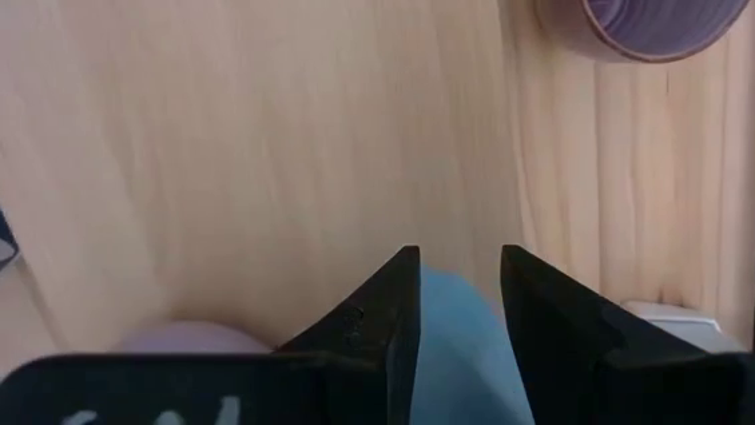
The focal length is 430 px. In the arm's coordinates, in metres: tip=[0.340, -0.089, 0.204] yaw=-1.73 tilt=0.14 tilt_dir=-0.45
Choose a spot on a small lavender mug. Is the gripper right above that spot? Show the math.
Small lavender mug: at (639, 2)
Going straight down, the gripper lands at: (444, 199)
Error right in the picture ≈ 0.129 m
Error up in the picture ≈ 0.095 m
Picture right, in the arm's axes = (cos(yaw), sin(yaw)) = (cos(-1.73), sin(-1.73)) = (-0.159, -0.987)
Picture up, in the arm's axes = (-sin(yaw), cos(yaw)) = (0.987, -0.159)
Move = error right × picture right + error up × picture up = 0.129 × (-0.159, -0.987) + 0.095 × (0.987, -0.159) = (0.073, -0.142) m
Target = tip + move = (0.340, -0.089) + (0.073, -0.142) = (0.413, -0.231) m
Distance to move = √(0.073² + (-0.142)²) = 0.160 m
Lined up (within 0.02 m)? 0.160 ≥ 0.02, so no
